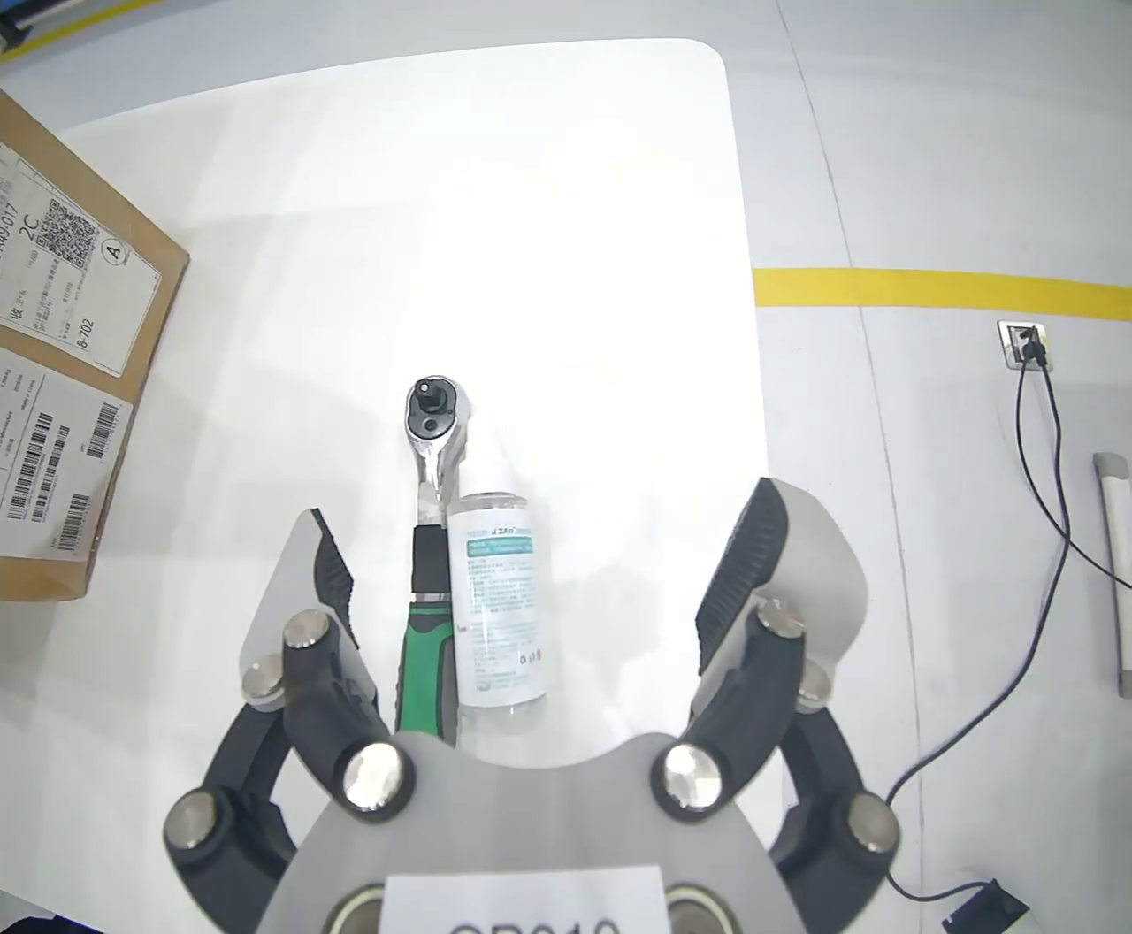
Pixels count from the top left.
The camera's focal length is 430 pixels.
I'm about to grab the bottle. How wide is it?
about 3.6cm

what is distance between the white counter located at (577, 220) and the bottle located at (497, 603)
about 23.2cm

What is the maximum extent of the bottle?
about 15.9cm

